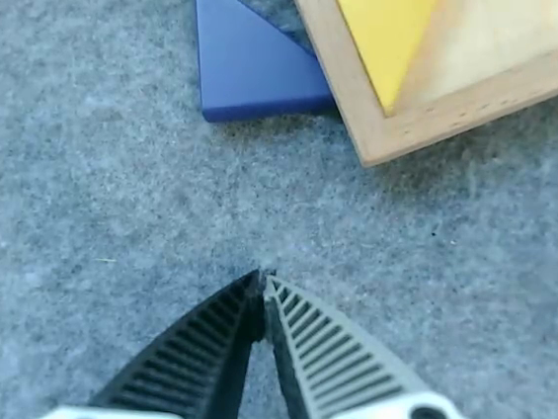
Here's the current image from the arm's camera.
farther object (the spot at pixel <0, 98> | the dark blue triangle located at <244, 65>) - The spot at pixel <0, 98>.
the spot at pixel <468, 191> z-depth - 12.4 cm.
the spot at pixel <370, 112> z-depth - 12.0 cm.
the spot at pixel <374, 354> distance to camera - 9.1 cm.
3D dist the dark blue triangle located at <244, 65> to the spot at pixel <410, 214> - 6.5 cm.
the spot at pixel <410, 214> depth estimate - 12.7 cm.
